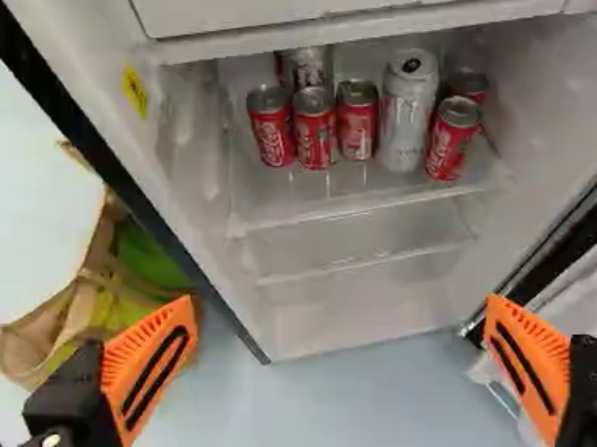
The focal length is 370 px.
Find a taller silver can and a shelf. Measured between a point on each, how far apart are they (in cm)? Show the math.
Taller silver can: pixel (411, 111), depth ~ 44.0 cm
Shelf: pixel (346, 196), depth ~ 49.2 cm
Difference across the image ~ 12.3 cm
Depth difference = 49.2 - 44.0 = 5.2 cm
Total distance = sqrt(difference across the image**2 + depth difference**2) = sqrt(12.3**2 + 5.2**2) = 13.4 cm
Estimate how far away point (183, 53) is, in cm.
28.5
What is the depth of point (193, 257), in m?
0.365
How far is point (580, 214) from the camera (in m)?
0.426
